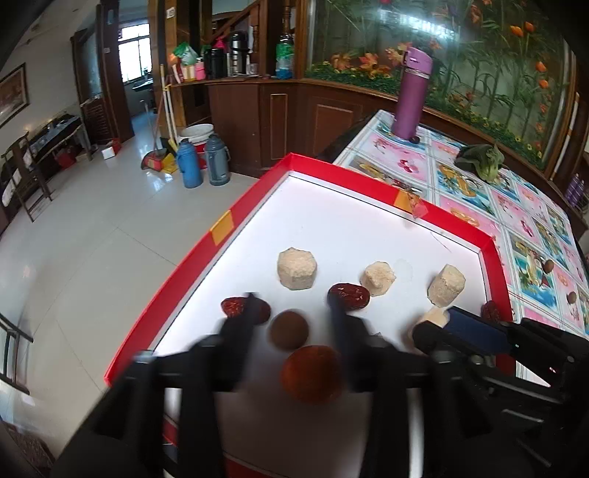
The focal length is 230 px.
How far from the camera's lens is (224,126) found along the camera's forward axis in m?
1.397

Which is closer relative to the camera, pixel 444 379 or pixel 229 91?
pixel 444 379

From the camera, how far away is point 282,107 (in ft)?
4.070

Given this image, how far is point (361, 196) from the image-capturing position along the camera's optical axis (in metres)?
0.234

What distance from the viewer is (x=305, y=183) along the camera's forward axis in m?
0.243

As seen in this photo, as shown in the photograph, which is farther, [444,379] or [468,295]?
[468,295]

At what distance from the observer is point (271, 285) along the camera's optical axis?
15.8cm

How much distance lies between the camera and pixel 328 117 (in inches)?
48.05

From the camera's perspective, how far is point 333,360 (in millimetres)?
100

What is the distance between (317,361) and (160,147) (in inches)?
92.48

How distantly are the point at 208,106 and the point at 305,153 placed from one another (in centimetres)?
107.5

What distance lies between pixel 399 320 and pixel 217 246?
0.476 feet

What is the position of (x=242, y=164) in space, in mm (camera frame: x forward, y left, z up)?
(1573, 362, 570)

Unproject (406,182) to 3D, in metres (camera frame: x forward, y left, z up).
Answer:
(0.297, -0.171, 0.089)

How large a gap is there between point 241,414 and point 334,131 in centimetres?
144.2

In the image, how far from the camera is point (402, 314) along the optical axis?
0.149 metres

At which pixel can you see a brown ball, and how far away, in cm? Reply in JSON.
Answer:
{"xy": [289, 330], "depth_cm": 13.1}

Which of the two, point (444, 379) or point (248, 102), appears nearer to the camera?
point (444, 379)

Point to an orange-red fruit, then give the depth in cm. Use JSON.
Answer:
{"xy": [312, 373], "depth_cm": 9.4}
